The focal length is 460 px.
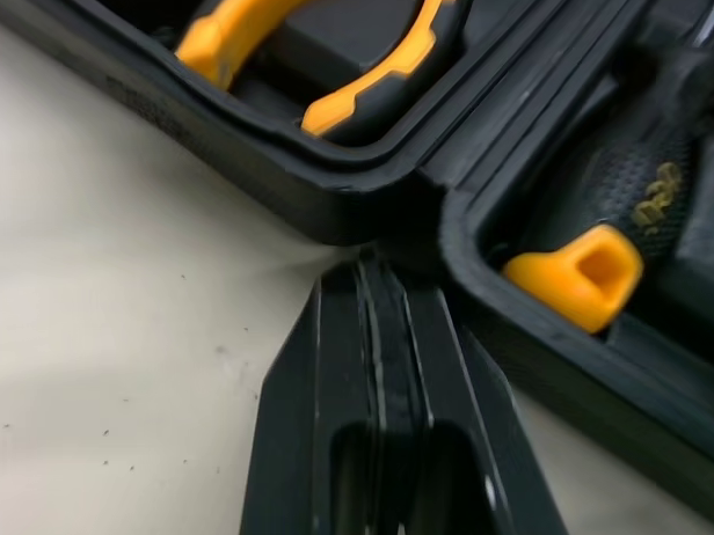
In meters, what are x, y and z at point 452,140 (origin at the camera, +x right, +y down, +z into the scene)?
(0.017, -0.023, 0.082)

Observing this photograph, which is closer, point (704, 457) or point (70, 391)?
point (704, 457)

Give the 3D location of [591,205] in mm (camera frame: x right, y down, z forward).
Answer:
(44, -12, 84)

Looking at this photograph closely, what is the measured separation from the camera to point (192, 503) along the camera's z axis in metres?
0.081

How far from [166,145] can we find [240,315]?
0.169 ft

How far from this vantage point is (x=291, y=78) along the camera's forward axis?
0.109 meters

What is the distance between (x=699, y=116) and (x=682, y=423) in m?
0.067

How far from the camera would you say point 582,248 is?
8.0 centimetres

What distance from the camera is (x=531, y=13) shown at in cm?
10.3

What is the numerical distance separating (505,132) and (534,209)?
17 millimetres

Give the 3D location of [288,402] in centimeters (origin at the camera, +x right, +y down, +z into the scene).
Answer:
(-0.9, 1.7, 5.8)

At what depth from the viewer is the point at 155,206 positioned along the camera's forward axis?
0.357 ft

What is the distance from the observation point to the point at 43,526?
3.12 inches

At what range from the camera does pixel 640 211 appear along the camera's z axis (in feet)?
0.274

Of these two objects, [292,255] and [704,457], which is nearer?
[704,457]

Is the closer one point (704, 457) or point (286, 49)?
point (704, 457)

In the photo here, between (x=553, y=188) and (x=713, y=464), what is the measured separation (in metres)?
0.053

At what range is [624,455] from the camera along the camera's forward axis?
3.31 inches

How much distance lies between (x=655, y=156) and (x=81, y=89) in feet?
0.471

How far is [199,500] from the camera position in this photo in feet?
0.267

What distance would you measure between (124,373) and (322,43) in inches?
3.28
